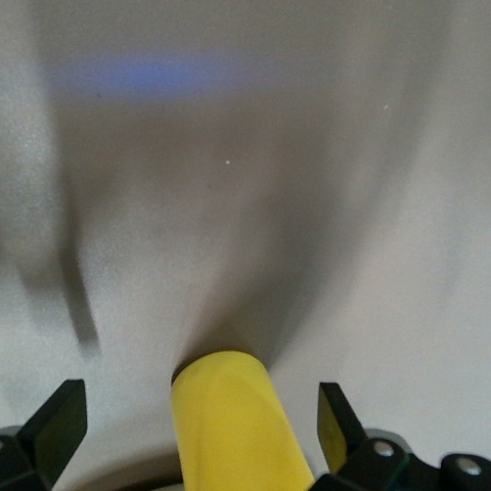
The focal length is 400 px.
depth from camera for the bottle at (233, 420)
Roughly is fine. Roughly 14 cm.
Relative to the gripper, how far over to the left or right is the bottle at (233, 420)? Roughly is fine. That's 1 cm to the right.
